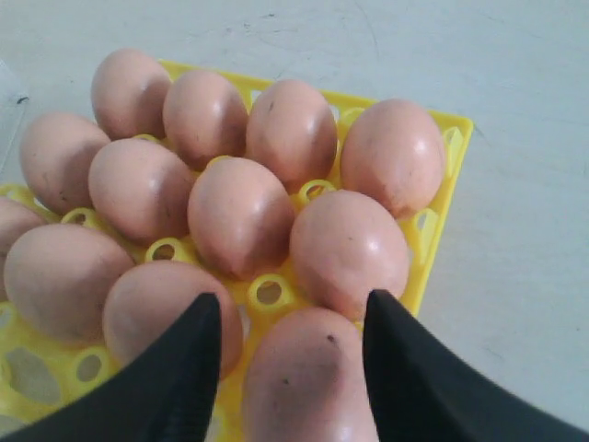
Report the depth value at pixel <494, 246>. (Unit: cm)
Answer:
The depth is 22.1 cm.
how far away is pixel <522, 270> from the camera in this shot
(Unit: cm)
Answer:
It's roughly 21.2 cm from the lens.
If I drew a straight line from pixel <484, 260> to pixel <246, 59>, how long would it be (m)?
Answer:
Approximately 0.221 m.
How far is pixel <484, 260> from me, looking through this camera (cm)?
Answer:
Estimated at 21.7 cm.
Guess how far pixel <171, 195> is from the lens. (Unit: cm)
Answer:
It's roughly 19.3 cm from the lens.
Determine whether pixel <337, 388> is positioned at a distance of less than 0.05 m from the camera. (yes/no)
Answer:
No
